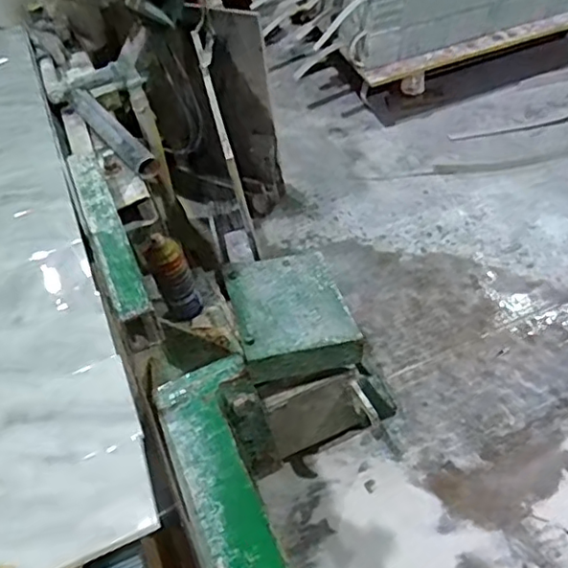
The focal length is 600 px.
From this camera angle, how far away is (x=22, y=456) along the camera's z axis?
0.550m

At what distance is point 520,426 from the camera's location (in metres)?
1.236

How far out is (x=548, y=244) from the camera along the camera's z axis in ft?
5.021

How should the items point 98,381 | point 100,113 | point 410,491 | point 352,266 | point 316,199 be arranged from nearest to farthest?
point 98,381
point 100,113
point 410,491
point 352,266
point 316,199

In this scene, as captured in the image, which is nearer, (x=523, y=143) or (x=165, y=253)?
(x=165, y=253)

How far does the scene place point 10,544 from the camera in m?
0.473

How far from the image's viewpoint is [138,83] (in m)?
1.065

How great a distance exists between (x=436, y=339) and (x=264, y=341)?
0.532 metres

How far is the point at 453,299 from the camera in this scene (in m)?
1.470

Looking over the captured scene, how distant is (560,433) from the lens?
120.5 centimetres

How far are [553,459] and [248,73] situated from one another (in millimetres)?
1159

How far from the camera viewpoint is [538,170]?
1.724 metres

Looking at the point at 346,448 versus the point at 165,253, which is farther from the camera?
the point at 346,448

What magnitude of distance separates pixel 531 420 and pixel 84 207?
3.214 feet

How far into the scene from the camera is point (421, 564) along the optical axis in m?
1.104

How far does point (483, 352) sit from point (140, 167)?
2.876 ft

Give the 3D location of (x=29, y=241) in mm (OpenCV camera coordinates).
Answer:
(-322, -53, 753)

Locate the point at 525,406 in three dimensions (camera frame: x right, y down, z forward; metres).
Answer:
(0.512, 0.260, 1.263)

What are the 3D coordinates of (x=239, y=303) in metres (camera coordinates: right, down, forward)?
(-0.082, 0.036, 1.107)

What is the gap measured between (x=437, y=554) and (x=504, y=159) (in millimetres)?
1167

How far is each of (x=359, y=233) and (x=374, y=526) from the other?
2.591ft

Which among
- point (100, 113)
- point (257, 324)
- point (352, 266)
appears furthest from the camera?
point (352, 266)

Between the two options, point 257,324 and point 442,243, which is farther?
point 442,243
